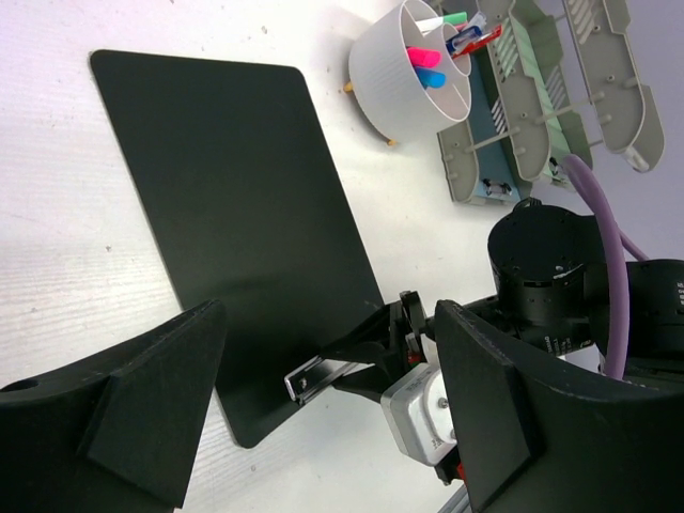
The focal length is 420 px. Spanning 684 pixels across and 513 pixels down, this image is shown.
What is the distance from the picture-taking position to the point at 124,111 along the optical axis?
0.296 meters

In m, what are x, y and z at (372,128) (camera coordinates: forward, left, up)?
(0.519, -0.034, 0.166)

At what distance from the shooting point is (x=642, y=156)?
25.30 inches

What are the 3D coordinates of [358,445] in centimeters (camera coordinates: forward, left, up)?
(39.1, -1.3, -17.2)

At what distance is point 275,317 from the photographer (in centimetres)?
35.4

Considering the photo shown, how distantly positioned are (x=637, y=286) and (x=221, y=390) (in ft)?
0.938

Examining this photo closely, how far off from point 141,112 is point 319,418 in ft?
0.932

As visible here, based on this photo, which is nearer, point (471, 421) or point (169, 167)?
point (471, 421)

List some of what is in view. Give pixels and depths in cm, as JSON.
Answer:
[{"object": "clip", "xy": [315, 376], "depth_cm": 36.6}]

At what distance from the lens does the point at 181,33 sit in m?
0.344

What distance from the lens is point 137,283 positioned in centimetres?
27.8

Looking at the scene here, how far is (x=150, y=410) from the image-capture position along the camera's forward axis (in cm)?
9.3

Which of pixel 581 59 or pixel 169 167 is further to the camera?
pixel 581 59

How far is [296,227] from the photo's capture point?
0.393 meters

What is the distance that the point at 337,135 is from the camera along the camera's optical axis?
46.5cm

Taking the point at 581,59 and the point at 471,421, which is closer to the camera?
the point at 471,421

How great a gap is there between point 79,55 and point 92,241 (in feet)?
0.430

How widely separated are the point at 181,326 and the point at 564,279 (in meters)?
0.195
